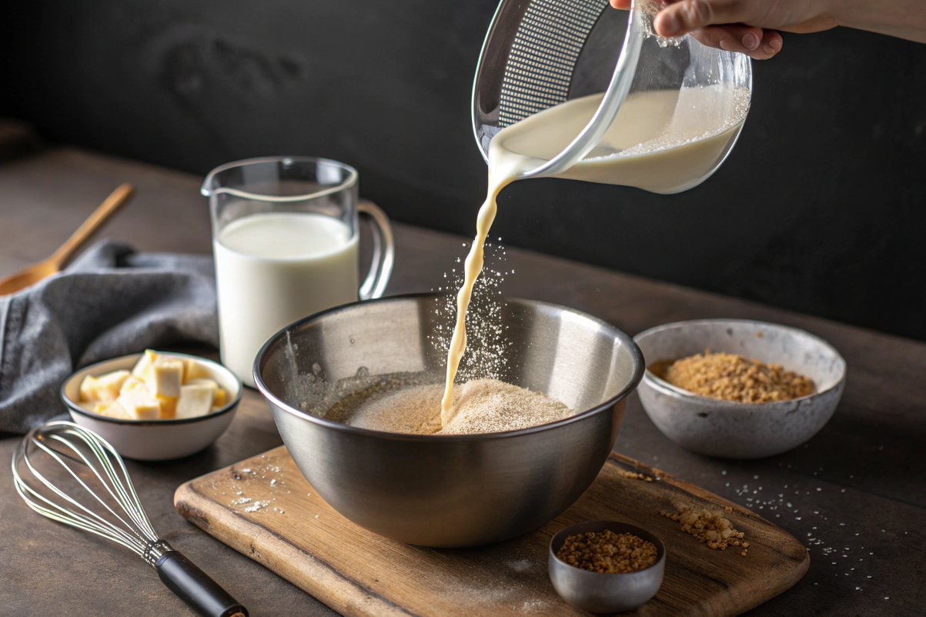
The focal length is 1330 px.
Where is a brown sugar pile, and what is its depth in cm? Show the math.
Pixel: (464, 409)
Opposite edges: (329, 411), (569, 409)
Apparent size = sqrt((569 - 329)^2 + (411 - 409)^2) = 240 px
Physical size ≈ 16.5 cm
Distance from the camera = focal length * physical size / apparent size = 1330 * 16.5 / 240 = 91.4 cm
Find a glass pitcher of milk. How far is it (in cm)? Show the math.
Pixel: (286, 247)
Opposite edges: (227, 365), (331, 162)
Apparent size = sqrt((331 - 227)^2 + (365 - 162)^2) = 228 px
Physical size ≈ 18.0 cm
Distance from the camera = focal length * physical size / apparent size = 1330 * 18.0 / 228 = 105.0 cm
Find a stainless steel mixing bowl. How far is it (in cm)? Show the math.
Pixel: (446, 464)
Opposite edges: (274, 414), (619, 421)
Apparent size = sqrt((619 - 274)^2 + (421 - 414)^2) = 345 px
Physical size ≈ 20.9 cm
Distance from the camera = focal length * physical size / apparent size = 1330 * 20.9 / 345 = 80.6 cm
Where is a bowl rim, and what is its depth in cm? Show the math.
Pixel: (448, 438)
Opposite edges: (254, 380), (643, 378)
Apparent size = sqrt((643 - 254)^2 + (380 - 378)^2) = 389 px
Physical size ≈ 23.7 cm
Distance from the camera = focal length * physical size / apparent size = 1330 * 23.7 / 389 = 81.0 cm
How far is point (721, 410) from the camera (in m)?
0.930
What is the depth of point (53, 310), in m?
1.073
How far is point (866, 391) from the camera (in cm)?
108.4
